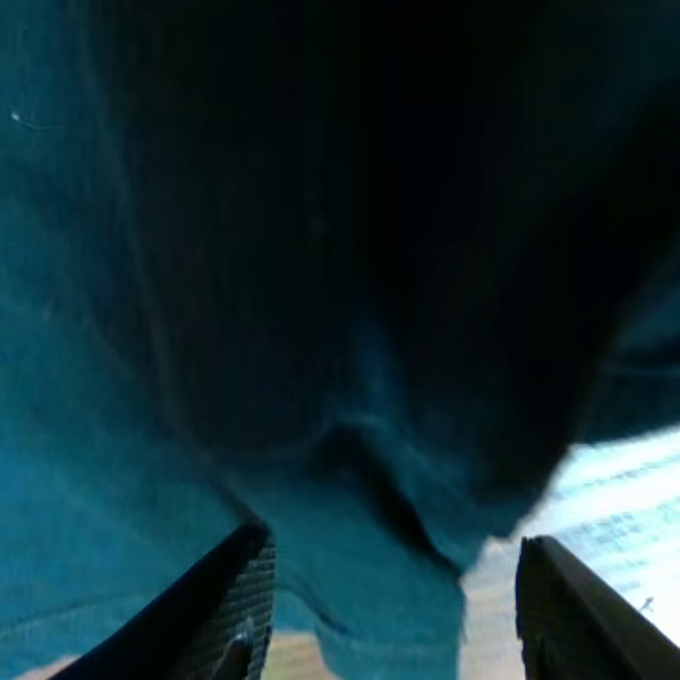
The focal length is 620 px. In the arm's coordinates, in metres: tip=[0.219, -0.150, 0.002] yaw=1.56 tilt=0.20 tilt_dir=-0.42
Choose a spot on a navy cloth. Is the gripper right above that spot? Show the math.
Navy cloth: at (257, 257)
Spot straight below the gripper: (401, 496)
Error right in the image ≈ -0.019 m
Error up in the image ≈ 0.043 m
Image right, in the arm's axes = (cos(yaw), sin(yaw)) = (cos(1.56), sin(1.56)) = (0.011, 1.000)
Image up, in the arm's axes = (-sin(yaw), cos(yaw)) = (-1.000, 0.011)
Move = error right × image right + error up × image up = -0.019 × (0.011, 1.000) + 0.043 × (-1.000, 0.011) = (-0.043, -0.019) m
Goal = tip + move = (0.219, -0.150) + (-0.043, -0.019) = (0.176, -0.169) m
Length of the move = √((-0.043)² + (-0.019)²) = 0.047 m
Lined up (within 0.02 m)? 0.047 ≥ 0.02, so no
